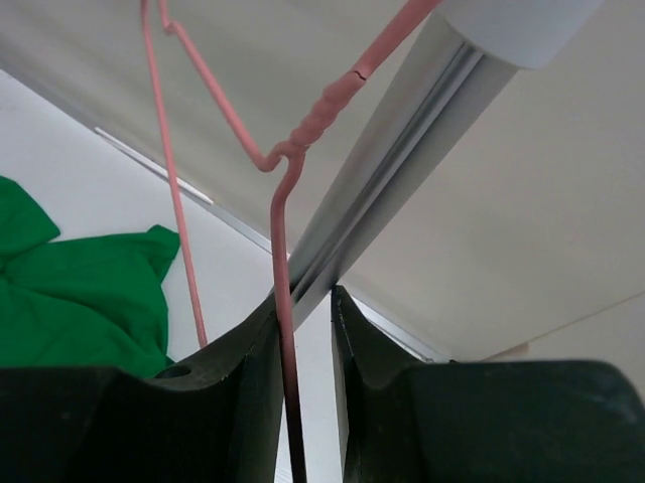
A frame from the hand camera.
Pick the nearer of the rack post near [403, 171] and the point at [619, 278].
the rack post near [403, 171]
